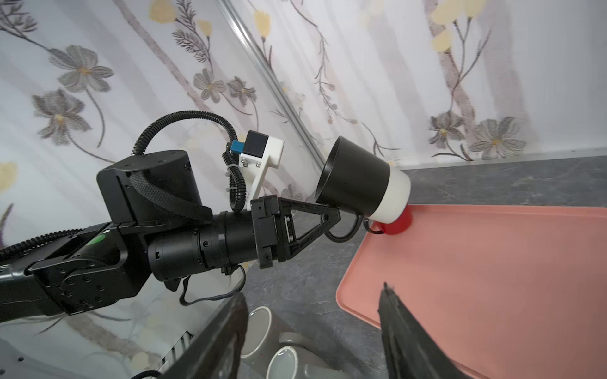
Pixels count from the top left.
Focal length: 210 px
Estimate the distance from the fingertips to the pink tray seen at (496, 274).
A: 72.0 centimetres
B: 141.2 centimetres
C: 36.7 centimetres
C
Am I to the right of the white mug seen at (294, 363), meaning I should slide left?
A: No
B: Yes
B
To aim at the white mug seen at (294, 363), must I shift up or down in what my camera sees?
A: up
B: down
B
How far ahead along the tool axis is the white mug seen at (294, 363) from the TCP?
A: 3.0 centimetres
B: 9.2 centimetres
C: 15.9 centimetres
D: 5.3 centimetres
B
